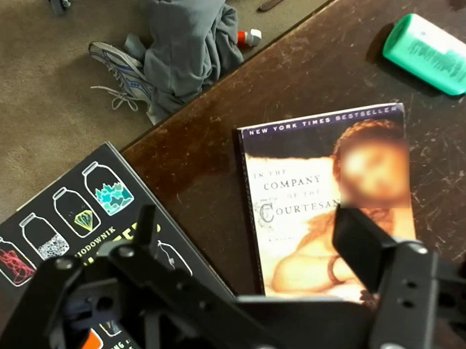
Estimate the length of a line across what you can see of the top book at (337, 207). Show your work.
Physical span ≈ 13.9 cm
Edges: (251, 220), (409, 197)
Span in the image = √((409 − 251)² + (220 − 197)²) = 160 px
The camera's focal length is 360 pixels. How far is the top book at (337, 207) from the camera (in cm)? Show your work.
Distance from the camera = focal length × physical span ÷ span in the image = 360 × 13.9 ÷ 160 = 31.3 cm
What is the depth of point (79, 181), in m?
0.295
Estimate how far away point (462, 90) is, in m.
0.321
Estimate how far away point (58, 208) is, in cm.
29.7
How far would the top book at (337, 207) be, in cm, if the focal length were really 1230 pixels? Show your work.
Distance from the camera = focal length × physical span ÷ span in the image = 1230 × 13.9 ÷ 160 = 106.9 cm
